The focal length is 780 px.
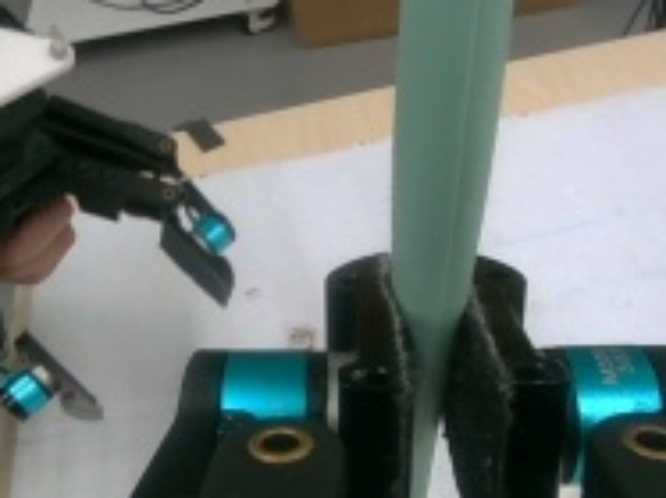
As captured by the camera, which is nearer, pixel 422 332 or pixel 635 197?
pixel 422 332

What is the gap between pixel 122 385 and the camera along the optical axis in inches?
17.64

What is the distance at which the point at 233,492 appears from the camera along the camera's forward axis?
0.201 ft

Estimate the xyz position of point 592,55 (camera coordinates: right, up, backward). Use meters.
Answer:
(0.225, 0.167, -0.676)

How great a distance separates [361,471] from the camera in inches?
3.09

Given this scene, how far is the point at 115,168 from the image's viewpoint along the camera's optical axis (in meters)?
0.322

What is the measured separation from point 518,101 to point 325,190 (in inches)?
7.50

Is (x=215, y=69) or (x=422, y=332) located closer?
(x=422, y=332)

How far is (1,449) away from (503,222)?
33.5 cm

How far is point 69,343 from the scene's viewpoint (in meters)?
0.478

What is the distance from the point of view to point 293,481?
6.3 centimetres

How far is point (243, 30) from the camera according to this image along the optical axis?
206.6cm

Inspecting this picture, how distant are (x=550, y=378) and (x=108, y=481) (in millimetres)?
367

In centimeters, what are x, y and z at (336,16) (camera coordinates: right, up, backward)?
(0.9, 57.1, -193.5)

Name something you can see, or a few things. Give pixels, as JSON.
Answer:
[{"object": "spatula", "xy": [450, 80]}]

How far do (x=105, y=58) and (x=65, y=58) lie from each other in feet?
6.191

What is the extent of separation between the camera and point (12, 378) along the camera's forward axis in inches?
10.81
